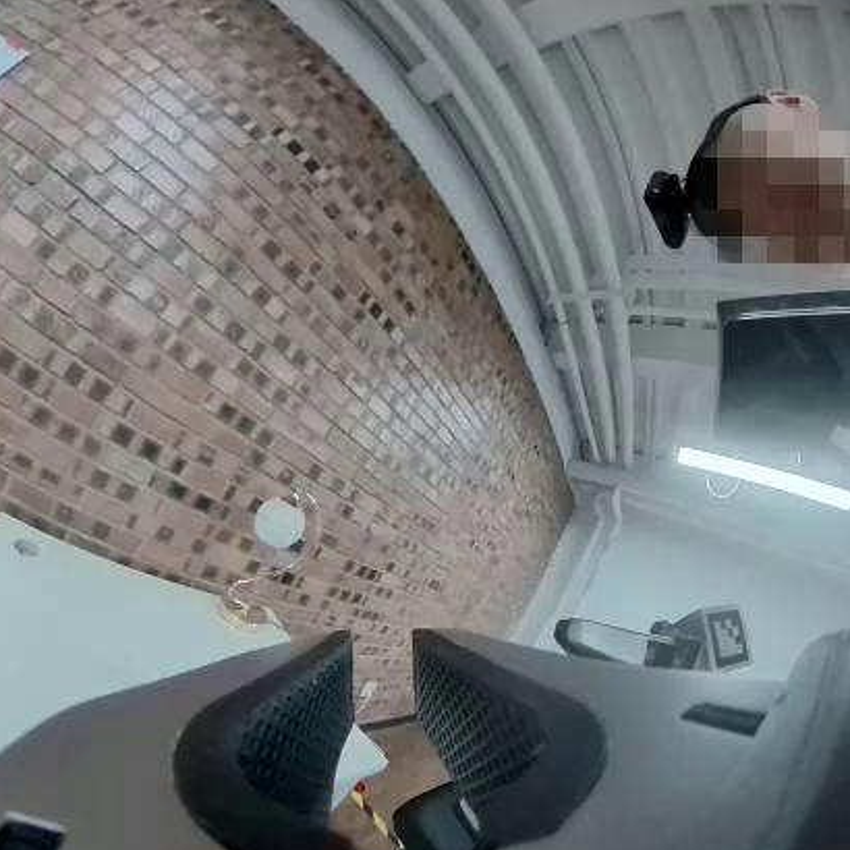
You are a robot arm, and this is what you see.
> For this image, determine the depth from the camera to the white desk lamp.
roughly 799 millimetres
